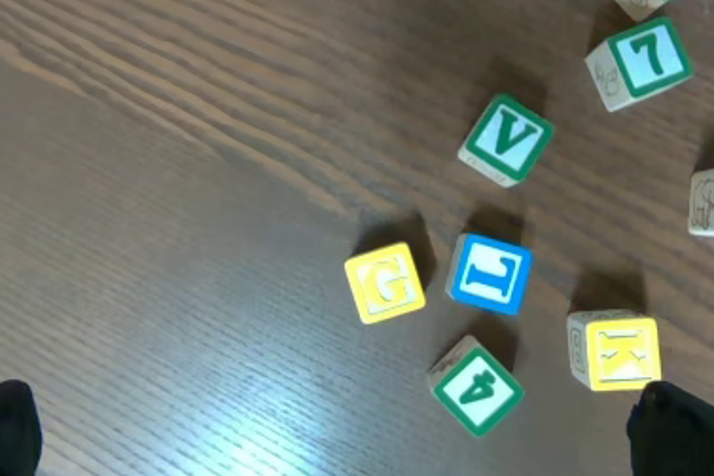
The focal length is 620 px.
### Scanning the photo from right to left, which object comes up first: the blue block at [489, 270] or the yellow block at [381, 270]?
the blue block

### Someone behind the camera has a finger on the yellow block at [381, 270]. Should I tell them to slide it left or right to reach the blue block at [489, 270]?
right

